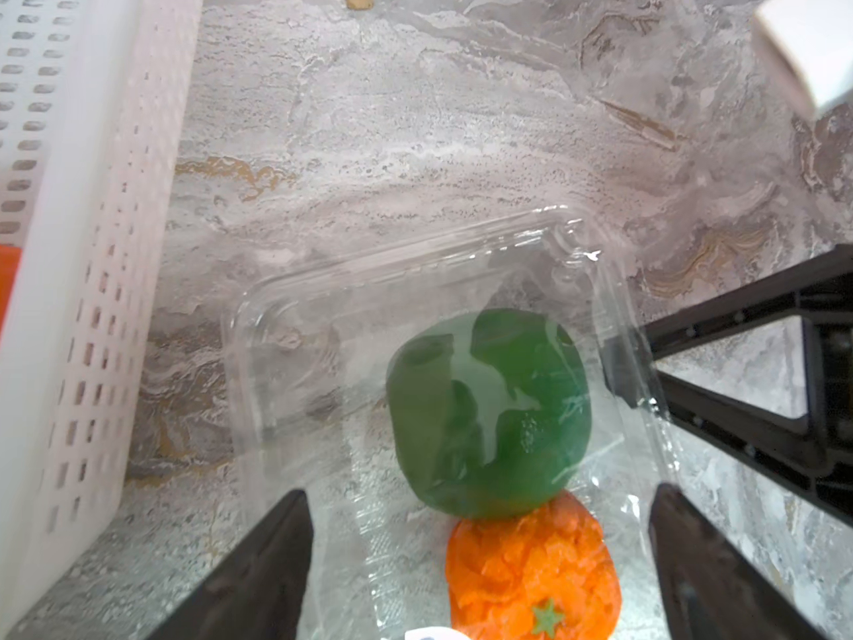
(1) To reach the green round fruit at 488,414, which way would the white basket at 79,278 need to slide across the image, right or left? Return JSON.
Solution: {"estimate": "right"}
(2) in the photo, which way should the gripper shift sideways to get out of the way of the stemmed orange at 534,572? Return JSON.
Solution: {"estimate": "left"}
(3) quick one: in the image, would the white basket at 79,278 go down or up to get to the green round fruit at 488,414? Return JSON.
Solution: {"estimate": "down"}
